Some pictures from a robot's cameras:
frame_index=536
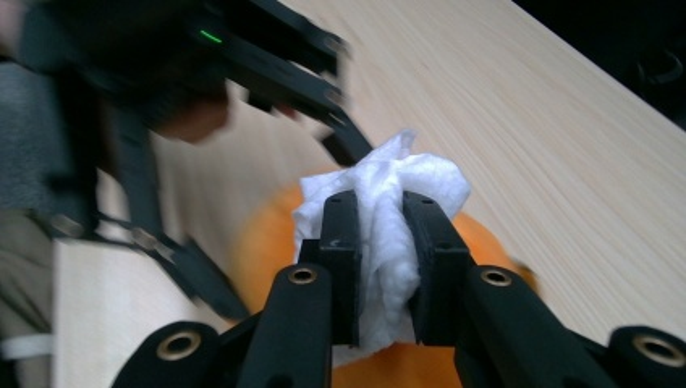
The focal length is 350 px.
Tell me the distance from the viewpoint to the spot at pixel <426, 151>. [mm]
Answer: 305 mm.
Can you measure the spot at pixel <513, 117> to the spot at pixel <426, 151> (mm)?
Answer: 122 mm.
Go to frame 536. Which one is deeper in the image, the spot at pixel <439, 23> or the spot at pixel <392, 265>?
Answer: The spot at pixel <439, 23>.
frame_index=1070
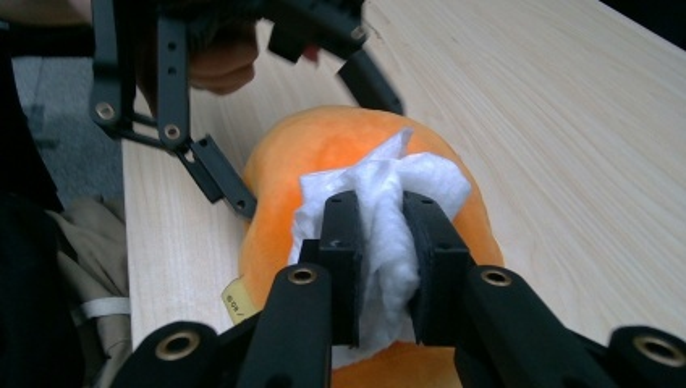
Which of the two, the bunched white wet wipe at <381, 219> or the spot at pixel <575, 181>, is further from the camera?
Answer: The spot at pixel <575, 181>.
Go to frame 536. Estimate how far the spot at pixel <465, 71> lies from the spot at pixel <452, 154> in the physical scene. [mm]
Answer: 141 mm.
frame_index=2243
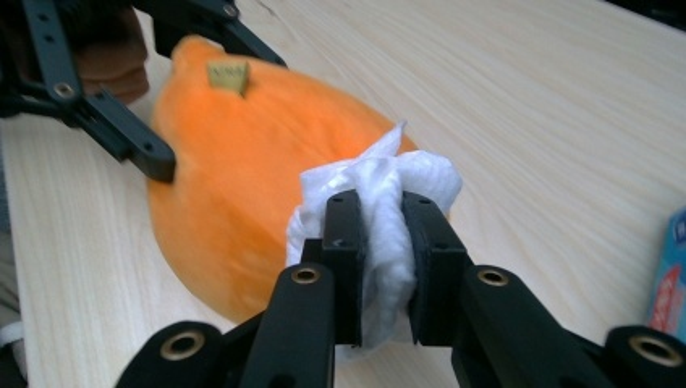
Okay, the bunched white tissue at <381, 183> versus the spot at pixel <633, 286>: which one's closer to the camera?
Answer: The bunched white tissue at <381, 183>.
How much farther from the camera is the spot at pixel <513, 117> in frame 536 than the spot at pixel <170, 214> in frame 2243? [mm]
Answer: 213 mm.
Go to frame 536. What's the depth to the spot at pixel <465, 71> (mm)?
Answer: 396 mm.
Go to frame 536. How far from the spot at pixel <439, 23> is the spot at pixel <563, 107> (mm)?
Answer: 189 mm.
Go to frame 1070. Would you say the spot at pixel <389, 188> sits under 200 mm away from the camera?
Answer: Yes.
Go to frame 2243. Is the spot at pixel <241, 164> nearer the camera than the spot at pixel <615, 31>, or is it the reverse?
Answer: The spot at pixel <241, 164>.
